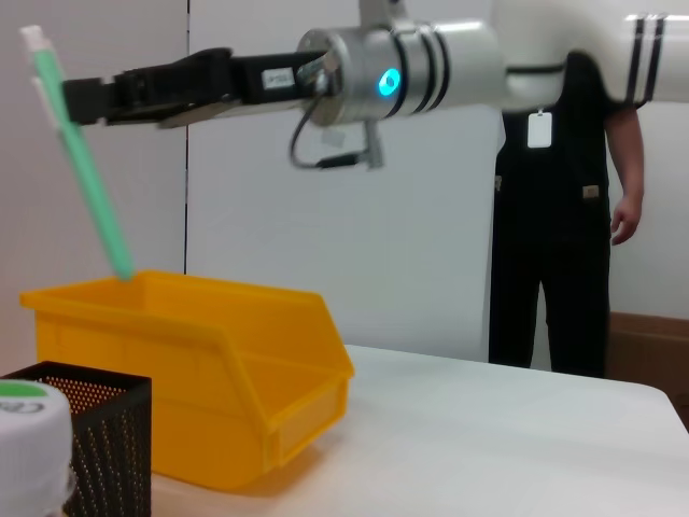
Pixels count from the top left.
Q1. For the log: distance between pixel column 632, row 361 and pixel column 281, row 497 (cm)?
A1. The 3D distance between pixel column 632, row 361 and pixel column 281, row 497 comes to 235.1 cm.

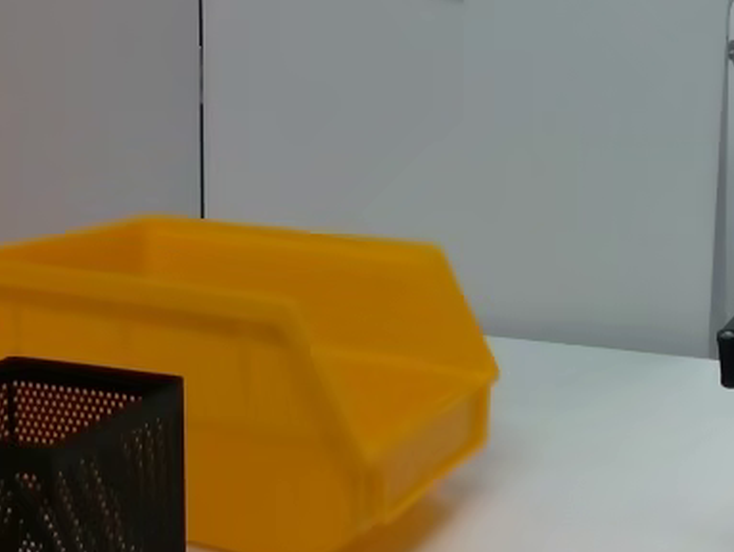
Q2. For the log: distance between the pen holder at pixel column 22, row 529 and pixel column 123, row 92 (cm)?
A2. The 3D distance between the pen holder at pixel column 22, row 529 and pixel column 123, row 92 comes to 52.1 cm.

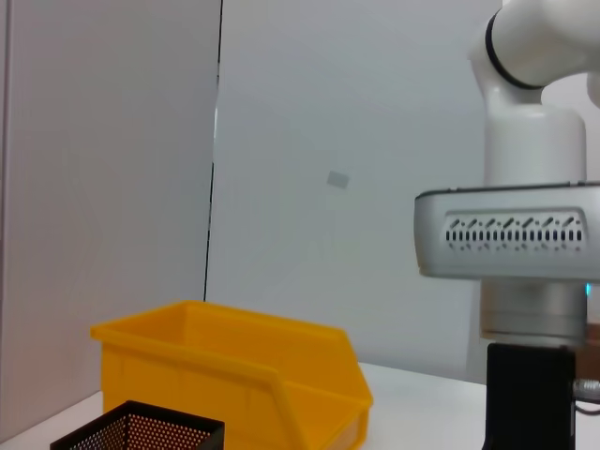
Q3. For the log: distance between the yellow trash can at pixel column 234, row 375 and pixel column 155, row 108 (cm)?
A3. The 3D distance between the yellow trash can at pixel column 234, row 375 and pixel column 155, row 108 comes to 40.4 cm.

